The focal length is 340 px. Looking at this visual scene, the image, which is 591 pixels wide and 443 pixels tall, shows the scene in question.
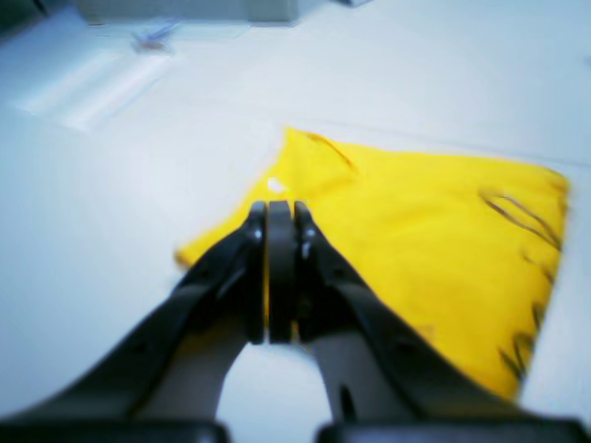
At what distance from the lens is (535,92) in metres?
0.329

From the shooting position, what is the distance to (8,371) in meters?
0.261

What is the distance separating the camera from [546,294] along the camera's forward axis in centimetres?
21.2

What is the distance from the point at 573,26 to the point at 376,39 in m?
0.211

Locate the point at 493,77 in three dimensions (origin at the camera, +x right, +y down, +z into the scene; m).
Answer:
(0.203, -0.148, 0.356)

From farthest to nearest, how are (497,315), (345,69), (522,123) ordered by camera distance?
(345,69) → (522,123) → (497,315)

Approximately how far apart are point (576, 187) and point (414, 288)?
148 millimetres

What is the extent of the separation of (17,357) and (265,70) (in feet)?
1.399

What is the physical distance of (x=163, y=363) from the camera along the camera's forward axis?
0.056 m

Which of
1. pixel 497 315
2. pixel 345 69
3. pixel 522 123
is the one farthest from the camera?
pixel 345 69

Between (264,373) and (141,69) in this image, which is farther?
(141,69)

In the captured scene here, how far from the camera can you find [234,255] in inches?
3.50

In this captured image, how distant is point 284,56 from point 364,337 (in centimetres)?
48.6

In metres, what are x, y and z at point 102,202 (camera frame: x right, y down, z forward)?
(-0.220, -0.022, 0.368)

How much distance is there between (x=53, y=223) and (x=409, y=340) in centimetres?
42.7

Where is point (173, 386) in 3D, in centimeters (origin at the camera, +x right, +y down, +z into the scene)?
(-2.2, 3.0, 5.9)

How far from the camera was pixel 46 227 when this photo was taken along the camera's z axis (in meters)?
0.363

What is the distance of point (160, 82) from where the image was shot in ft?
1.671

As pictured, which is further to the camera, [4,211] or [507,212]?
[4,211]

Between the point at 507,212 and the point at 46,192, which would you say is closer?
the point at 507,212

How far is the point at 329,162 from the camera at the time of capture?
319 mm

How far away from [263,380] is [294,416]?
30mm

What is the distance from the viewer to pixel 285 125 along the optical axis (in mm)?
378
